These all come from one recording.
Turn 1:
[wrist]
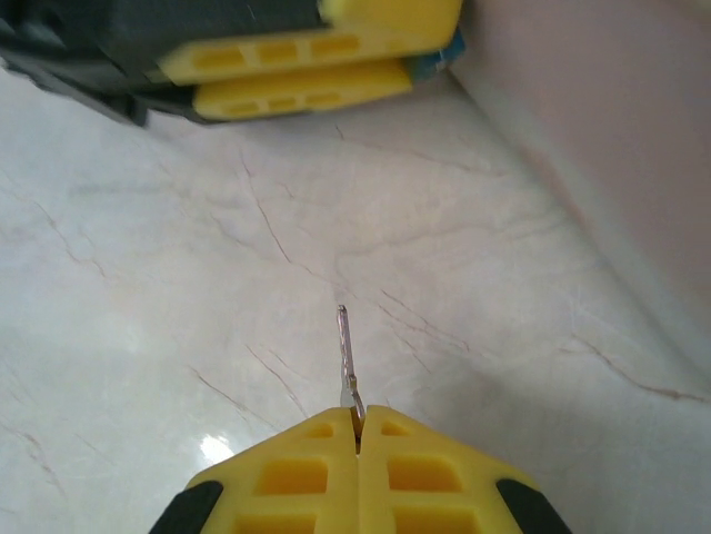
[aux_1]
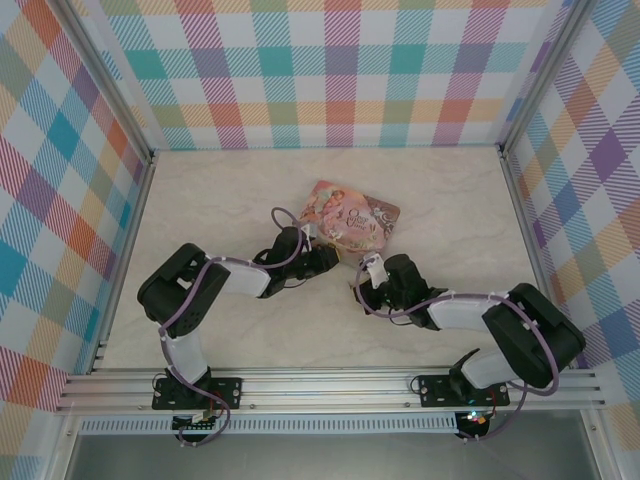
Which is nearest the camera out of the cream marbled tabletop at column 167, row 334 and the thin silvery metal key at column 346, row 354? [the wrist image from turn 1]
thin silvery metal key
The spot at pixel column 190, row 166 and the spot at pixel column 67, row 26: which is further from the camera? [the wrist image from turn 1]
spot at pixel column 190, row 166
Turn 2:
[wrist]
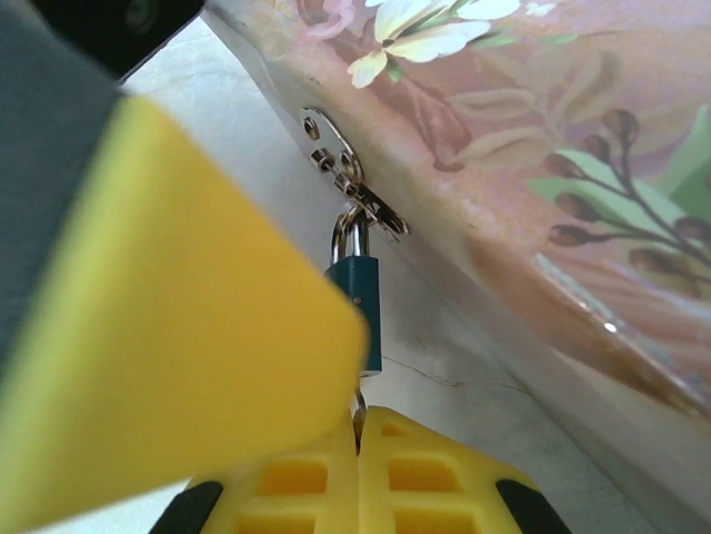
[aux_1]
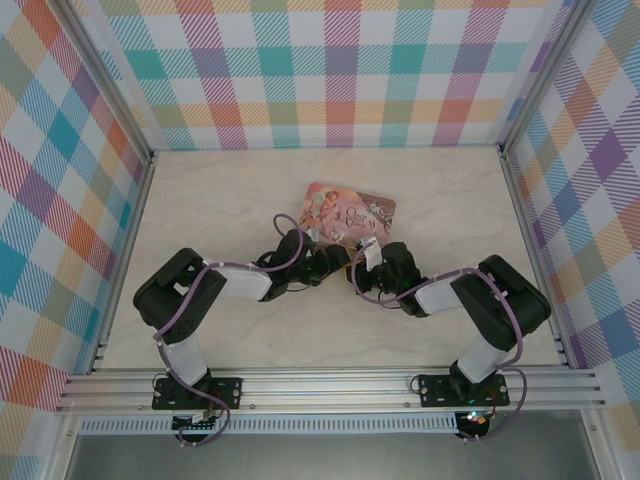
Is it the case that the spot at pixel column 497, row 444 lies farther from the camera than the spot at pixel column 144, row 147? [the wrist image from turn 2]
Yep
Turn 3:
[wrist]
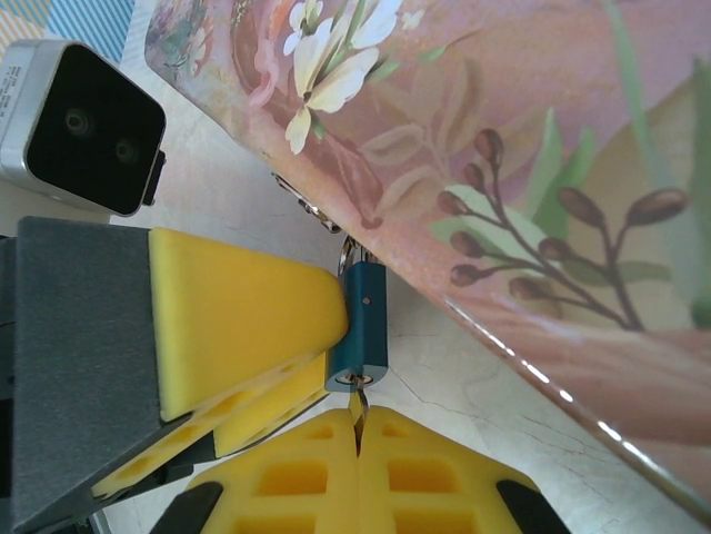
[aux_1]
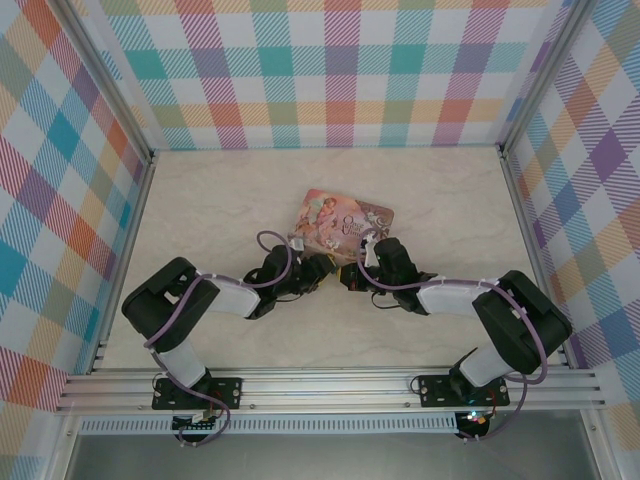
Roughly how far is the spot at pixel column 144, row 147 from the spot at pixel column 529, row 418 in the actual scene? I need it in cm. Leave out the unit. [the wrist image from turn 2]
11.6
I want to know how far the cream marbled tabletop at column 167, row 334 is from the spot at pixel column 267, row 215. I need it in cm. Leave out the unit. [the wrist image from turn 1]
5.7
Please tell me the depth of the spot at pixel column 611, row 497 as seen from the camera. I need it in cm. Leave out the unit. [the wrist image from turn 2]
10.2
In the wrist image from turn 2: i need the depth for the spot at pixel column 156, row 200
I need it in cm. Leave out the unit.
3.4
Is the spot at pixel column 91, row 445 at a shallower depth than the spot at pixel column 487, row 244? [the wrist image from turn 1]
Nope
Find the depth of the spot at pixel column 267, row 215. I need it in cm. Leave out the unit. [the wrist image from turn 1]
16.2
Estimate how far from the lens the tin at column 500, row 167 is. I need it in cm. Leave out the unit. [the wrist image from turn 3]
5.4
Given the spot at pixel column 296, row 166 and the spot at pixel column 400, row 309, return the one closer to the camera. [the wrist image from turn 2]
spot at pixel column 400, row 309
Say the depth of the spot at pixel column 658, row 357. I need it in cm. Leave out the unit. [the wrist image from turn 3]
3.9
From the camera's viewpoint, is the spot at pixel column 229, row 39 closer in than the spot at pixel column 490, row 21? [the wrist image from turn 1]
Yep
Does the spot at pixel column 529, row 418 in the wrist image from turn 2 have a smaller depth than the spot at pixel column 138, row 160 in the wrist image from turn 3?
Yep
